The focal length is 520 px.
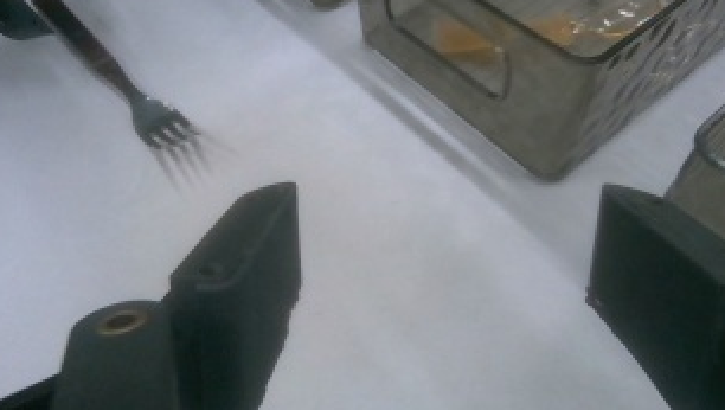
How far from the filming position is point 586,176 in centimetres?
23.9

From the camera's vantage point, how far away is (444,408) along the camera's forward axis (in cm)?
19.0

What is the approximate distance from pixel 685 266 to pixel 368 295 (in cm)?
15.6

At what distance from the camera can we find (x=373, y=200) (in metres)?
0.244

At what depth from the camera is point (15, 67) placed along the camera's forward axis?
32.3 cm

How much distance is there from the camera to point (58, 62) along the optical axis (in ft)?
1.060

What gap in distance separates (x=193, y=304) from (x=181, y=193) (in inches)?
7.95

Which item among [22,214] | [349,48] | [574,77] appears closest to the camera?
[574,77]

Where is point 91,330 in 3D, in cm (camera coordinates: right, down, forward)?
(-3.4, 1.6, 6.7)

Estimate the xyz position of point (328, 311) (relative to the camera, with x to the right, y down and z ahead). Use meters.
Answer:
(-0.014, 0.044, 0.216)

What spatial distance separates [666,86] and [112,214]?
0.929ft

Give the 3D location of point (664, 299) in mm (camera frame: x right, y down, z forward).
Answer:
(47, 15, 77)

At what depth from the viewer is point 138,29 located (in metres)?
0.334

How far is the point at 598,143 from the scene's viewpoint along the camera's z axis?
0.784ft

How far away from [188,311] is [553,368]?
0.537ft

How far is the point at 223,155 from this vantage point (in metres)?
0.269

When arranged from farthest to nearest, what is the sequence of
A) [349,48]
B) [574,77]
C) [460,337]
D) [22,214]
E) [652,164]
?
1. [349,48]
2. [22,214]
3. [652,164]
4. [460,337]
5. [574,77]

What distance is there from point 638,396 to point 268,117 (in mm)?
215

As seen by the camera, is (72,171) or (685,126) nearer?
(685,126)

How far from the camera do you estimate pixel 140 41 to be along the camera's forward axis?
0.327 m

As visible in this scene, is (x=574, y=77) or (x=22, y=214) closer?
(x=574, y=77)

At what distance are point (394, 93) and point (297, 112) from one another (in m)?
0.054
